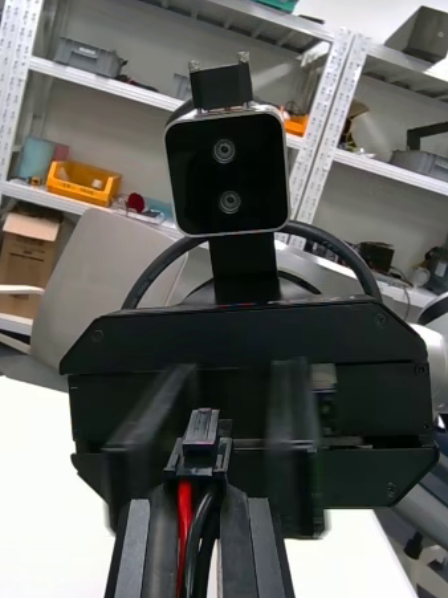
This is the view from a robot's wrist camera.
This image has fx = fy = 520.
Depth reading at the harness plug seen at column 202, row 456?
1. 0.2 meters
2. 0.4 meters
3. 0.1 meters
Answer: 3. 0.1 meters
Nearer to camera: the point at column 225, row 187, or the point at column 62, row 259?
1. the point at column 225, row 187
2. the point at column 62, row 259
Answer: 1. the point at column 225, row 187
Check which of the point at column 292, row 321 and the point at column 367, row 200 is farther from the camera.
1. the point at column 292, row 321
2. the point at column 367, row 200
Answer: 2. the point at column 367, row 200
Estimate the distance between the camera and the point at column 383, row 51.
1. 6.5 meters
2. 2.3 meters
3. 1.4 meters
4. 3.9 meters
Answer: 2. 2.3 meters
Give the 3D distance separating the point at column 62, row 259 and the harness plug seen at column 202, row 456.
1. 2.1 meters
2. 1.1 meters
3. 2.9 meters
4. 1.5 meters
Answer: 4. 1.5 meters
